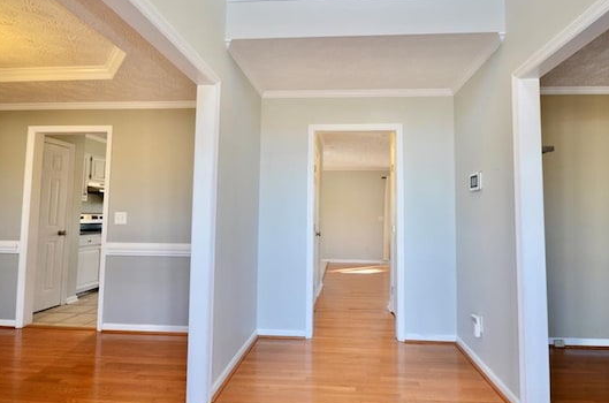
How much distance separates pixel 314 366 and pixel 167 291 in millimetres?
1630

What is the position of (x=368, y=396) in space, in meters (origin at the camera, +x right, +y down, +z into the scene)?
(0.41, 1.22, 2.10)

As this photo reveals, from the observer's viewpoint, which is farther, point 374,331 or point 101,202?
point 101,202

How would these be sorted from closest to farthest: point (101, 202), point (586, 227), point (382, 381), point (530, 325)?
point (530, 325), point (382, 381), point (586, 227), point (101, 202)

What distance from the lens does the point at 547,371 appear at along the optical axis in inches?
69.8

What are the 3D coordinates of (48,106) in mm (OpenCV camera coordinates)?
(-2569, -965, 3511)

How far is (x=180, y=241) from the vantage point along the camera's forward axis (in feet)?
10.8

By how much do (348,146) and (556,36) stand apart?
14.1 ft

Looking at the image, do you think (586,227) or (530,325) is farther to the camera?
(586,227)

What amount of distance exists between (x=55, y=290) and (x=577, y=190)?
5.57 metres

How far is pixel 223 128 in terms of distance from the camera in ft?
7.25

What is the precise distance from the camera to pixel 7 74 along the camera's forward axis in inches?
113

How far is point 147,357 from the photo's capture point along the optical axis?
109 inches

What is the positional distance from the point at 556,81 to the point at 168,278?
3.82 m

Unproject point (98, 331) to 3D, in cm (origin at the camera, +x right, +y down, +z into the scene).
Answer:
(-195, 123, 334)

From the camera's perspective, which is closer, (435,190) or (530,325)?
(530,325)

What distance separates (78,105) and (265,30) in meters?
2.36

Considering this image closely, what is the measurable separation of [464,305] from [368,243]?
5.44 m

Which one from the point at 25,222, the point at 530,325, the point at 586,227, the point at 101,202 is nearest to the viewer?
the point at 530,325

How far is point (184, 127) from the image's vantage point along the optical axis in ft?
10.9

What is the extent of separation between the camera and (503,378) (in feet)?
6.75

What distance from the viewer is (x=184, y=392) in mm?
2214

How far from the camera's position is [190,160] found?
10.8 feet
